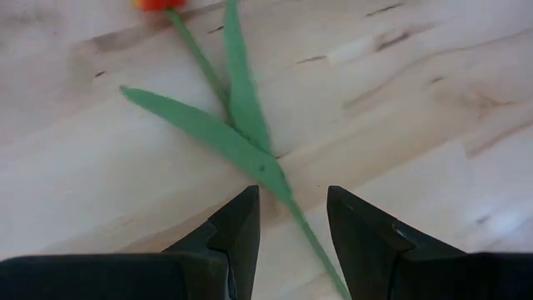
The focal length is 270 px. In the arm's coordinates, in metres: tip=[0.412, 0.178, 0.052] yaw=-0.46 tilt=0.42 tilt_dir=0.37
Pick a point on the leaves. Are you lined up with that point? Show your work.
Leaves: at (241, 117)
Where the gripper would land: (263, 183)
Error right in the image: about -0.014 m
Error up in the image: about 0.037 m
Image right, in the arm's axes = (cos(yaw), sin(yaw)) = (cos(-0.46), sin(-0.46)) = (0.896, -0.444)
Image up, in the arm's axes = (-sin(yaw), cos(yaw)) = (0.444, 0.896)
Move = error right * image right + error up * image up = -0.014 * (0.896, -0.444) + 0.037 * (0.444, 0.896) = (0.004, 0.039) m
Target = tip + move = (0.412, 0.178) + (0.004, 0.039) = (0.416, 0.217) m
Distance to move = sqrt(0.004^2 + 0.039^2) = 0.039 m
Lined up (within 0.02 m)? 0.039 >= 0.02, so no
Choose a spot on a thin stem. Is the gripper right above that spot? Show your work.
Thin stem: at (286, 196)
Where the gripper would land: (263, 183)
Error right in the image: about 0.016 m
Error up in the image: about -0.010 m
Image right, in the arm's axes = (cos(yaw), sin(yaw)) = (cos(-0.46), sin(-0.46)) = (0.896, -0.444)
Image up, in the arm's axes = (-sin(yaw), cos(yaw)) = (0.444, 0.896)
Move = error right * image right + error up * image up = 0.016 * (0.896, -0.444) + (-0.010) * (0.444, 0.896) = (0.010, -0.016) m
Target = tip + move = (0.412, 0.178) + (0.010, -0.016) = (0.422, 0.162) m
Distance to move = sqrt(0.010^2 + (-0.016)^2) = 0.019 m
Lined up (within 0.02 m)? 0.019 < 0.02, so yes
